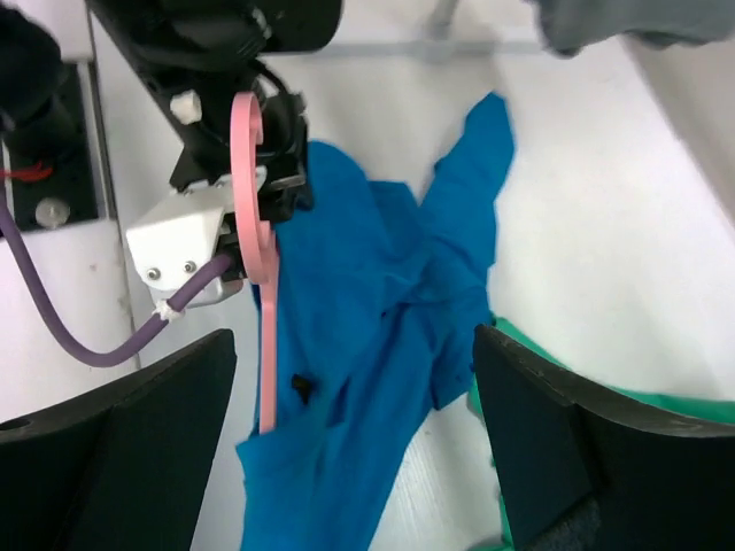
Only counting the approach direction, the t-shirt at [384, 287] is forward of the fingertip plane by 17cm.
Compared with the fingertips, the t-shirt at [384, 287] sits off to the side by 2cm right.
